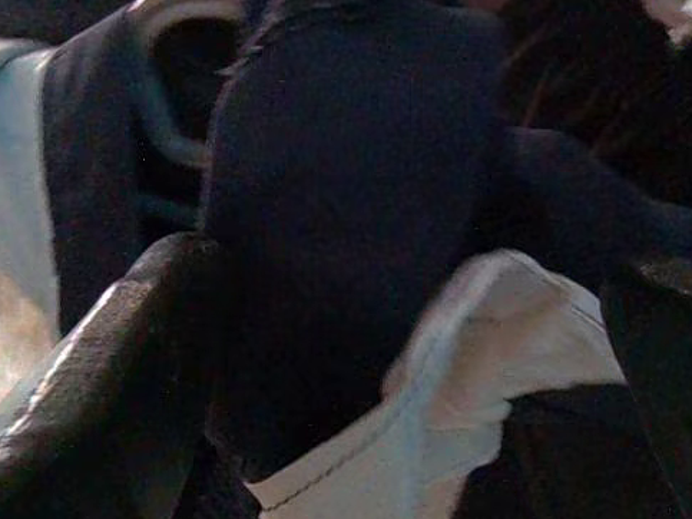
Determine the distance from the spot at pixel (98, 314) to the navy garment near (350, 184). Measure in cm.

Looks like 4.6cm.

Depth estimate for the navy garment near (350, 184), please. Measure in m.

It's about 0.100m away.

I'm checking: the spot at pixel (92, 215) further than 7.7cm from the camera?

yes

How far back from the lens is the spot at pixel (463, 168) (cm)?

10.2cm, roughly.

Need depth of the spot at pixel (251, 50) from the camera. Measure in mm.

101mm from the camera.

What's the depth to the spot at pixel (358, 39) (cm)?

10.1cm, roughly.

